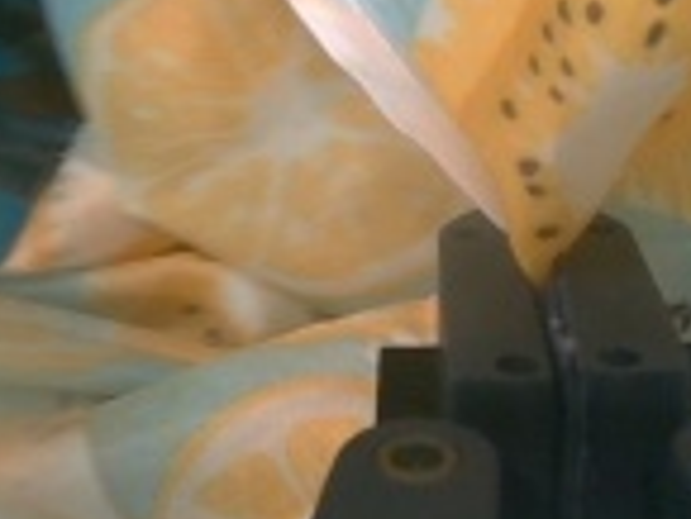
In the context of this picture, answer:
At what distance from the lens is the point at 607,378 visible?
0.08 meters

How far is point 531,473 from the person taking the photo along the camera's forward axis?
0.263 feet

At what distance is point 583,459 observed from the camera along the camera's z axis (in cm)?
7.8

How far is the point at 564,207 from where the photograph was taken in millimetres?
94

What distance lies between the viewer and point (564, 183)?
0.302ft

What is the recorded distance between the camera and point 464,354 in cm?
8.2

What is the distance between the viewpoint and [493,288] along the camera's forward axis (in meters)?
0.09

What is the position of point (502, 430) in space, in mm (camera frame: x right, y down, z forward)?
(12, 13, 79)

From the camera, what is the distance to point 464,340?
8.4cm

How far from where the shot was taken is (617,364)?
0.08 metres
